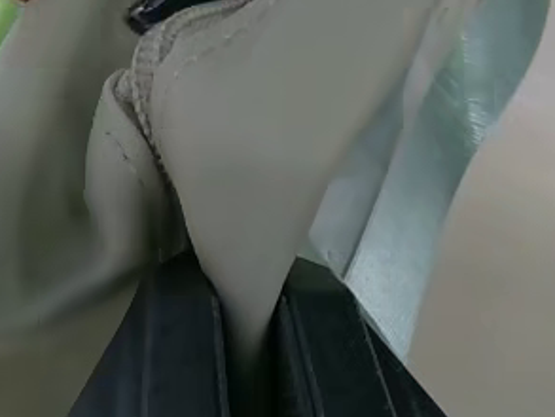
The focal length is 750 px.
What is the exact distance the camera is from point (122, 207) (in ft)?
0.286

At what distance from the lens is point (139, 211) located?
3.43 inches

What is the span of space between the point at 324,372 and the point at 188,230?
2.3 cm

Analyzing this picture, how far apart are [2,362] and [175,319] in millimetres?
31

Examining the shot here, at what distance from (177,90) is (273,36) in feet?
0.040

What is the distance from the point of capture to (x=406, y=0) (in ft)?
0.283

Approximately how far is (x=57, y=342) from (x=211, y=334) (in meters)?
0.031

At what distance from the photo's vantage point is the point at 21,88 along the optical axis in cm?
9.3

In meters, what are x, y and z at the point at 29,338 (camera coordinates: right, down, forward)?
(-0.030, 0.016, 0.089)

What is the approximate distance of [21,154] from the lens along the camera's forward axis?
0.090 metres

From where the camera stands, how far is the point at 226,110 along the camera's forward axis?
81 millimetres

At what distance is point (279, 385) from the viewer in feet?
0.232

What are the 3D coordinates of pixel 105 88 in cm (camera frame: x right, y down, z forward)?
(-2.1, -1.5, 8.9)

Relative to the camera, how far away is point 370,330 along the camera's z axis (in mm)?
72

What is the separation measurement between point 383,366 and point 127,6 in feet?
0.205

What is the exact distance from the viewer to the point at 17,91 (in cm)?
9.2

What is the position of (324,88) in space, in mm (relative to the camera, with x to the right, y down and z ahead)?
(5, -13, 82)
